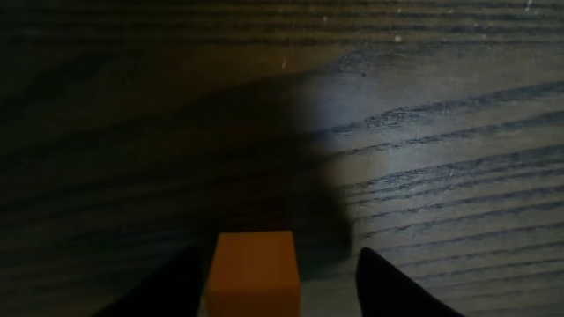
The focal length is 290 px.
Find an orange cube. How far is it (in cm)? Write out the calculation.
Location: (253, 282)
Edge pixels: (210, 274), (298, 274)
Apparent span = 298 - 210 = 88 px
Real span ≈ 2.4 cm
Distance from the camera = focal length · real span / apparent span = 290 · 2.4 / 88 = 7.9 cm
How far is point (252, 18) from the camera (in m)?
0.08
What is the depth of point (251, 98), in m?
0.09
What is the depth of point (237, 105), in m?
0.09
